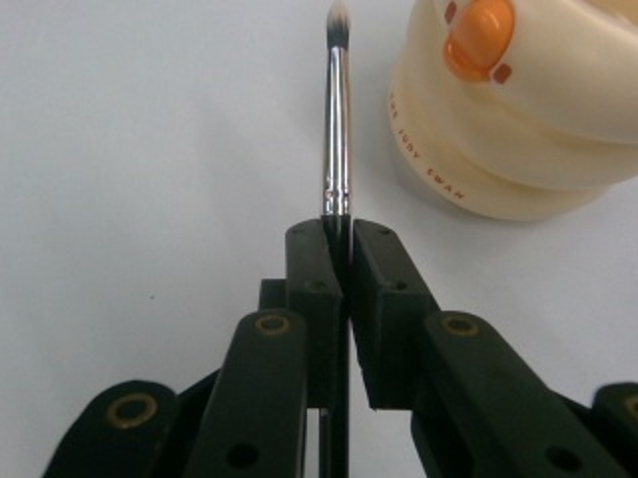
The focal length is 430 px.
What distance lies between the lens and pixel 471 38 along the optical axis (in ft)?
0.366

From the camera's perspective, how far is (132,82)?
203 mm

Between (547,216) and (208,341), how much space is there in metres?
0.145

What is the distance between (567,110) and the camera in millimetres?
114

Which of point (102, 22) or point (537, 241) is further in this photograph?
point (102, 22)

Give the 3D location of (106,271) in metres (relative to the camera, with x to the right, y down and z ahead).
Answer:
(-0.090, 0.014, 0.179)

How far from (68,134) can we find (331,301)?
177mm

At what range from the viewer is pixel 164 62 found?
0.679 feet

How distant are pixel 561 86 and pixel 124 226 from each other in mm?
166

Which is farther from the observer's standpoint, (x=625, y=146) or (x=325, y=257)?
(x=625, y=146)

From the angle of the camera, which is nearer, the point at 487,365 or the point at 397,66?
the point at 487,365

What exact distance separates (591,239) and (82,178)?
0.225 metres

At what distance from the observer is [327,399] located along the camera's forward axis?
3.07 inches

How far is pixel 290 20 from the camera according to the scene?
0.712ft

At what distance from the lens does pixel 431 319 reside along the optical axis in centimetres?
7.5

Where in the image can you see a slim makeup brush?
(333, 120)

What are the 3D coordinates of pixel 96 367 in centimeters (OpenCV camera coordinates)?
(-8.9, 5.2, 16.8)

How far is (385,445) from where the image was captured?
165 millimetres
